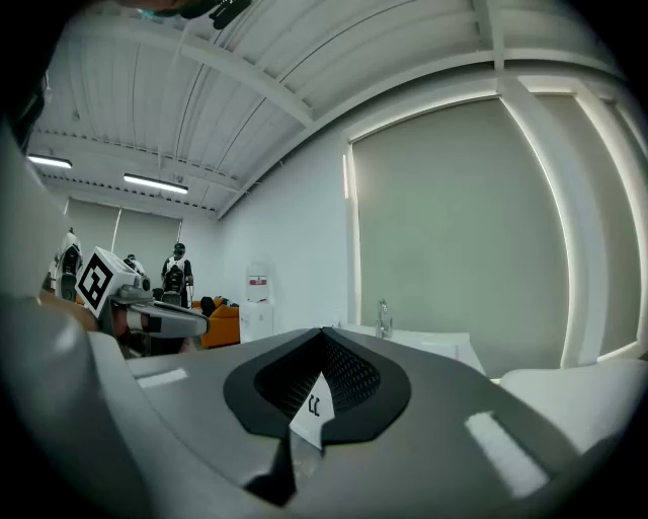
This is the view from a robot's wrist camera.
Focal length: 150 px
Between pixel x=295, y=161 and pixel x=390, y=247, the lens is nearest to pixel x=390, y=247.
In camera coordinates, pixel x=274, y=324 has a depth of 159cm.
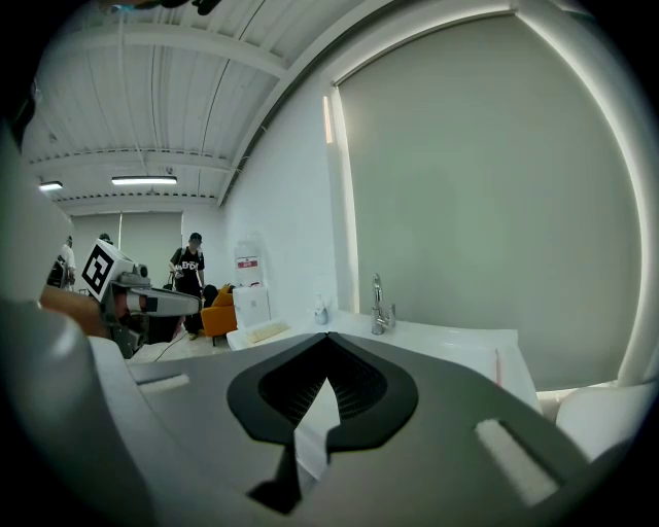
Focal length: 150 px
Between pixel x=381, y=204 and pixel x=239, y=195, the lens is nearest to pixel x=381, y=204.
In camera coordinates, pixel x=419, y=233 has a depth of 64cm.
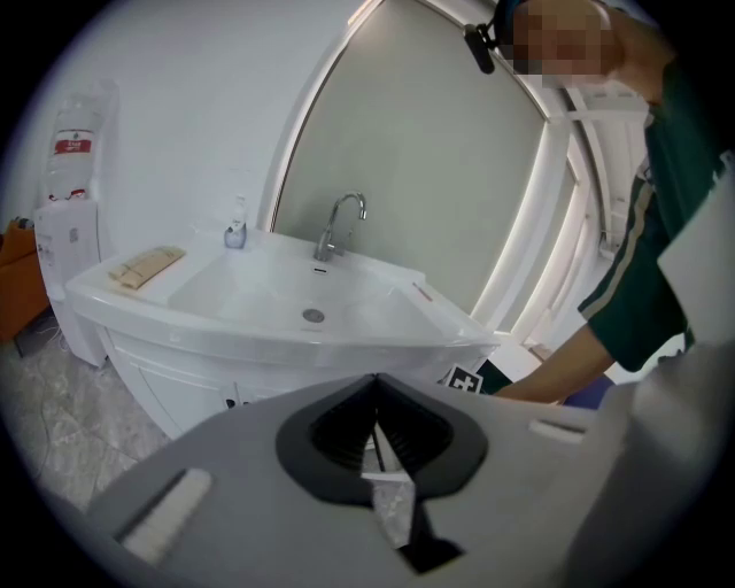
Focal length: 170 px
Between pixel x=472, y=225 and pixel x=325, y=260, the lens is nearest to pixel x=325, y=260.
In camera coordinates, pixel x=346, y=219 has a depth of 75cm.
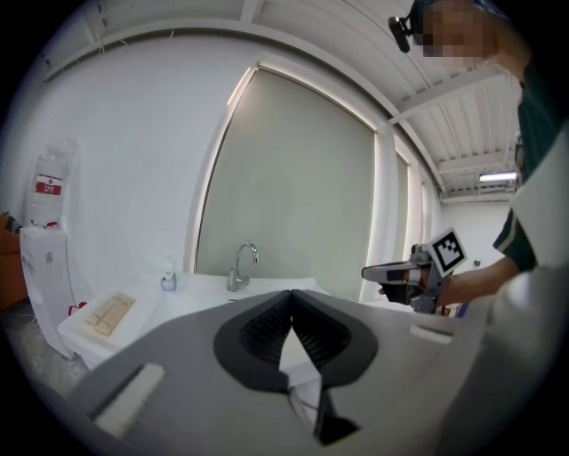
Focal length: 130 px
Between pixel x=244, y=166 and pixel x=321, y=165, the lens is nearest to pixel x=244, y=166.
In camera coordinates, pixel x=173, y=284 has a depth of 44cm.
